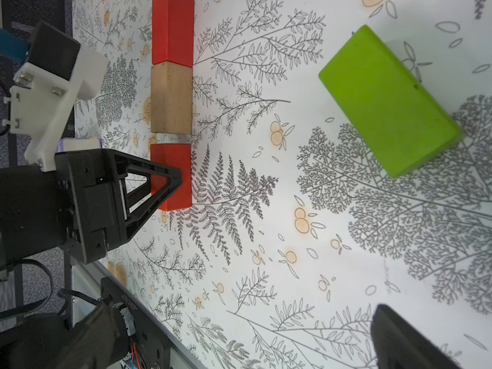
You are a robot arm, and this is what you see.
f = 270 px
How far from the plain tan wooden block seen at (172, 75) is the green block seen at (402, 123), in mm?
195 mm
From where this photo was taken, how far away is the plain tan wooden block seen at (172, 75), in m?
0.245 m
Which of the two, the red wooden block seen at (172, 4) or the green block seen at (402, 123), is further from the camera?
the red wooden block
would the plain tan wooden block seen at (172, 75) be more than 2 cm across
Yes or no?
yes
